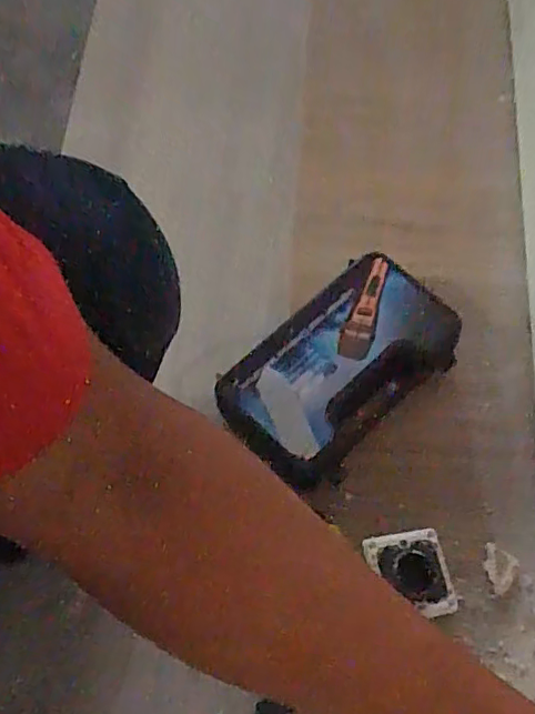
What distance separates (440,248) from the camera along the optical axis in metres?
0.81

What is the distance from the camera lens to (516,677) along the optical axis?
0.53m

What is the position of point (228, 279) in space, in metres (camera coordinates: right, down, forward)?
(-0.061, -0.123, 1.062)

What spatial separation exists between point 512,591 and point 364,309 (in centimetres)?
31.9

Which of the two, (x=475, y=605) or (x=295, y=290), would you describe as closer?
(x=475, y=605)

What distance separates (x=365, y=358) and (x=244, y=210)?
14.59 inches

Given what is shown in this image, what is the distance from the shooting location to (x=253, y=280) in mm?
1037

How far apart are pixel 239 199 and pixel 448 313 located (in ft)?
1.27

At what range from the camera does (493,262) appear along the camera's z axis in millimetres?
803

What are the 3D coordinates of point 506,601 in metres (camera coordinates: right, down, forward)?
(0.232, 0.235, 0.571)

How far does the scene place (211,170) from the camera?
35.97 inches

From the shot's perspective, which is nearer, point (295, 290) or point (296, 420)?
point (296, 420)

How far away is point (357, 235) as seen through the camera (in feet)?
2.86

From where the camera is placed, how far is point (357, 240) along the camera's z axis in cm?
88.2

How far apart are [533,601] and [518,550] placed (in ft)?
0.17

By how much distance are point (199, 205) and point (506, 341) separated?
517 millimetres

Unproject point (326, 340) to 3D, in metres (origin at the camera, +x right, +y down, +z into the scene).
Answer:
(0.061, -0.016, 0.646)

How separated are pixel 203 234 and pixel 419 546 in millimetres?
621

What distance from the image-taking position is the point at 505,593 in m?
0.57

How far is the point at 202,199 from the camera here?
97.0cm
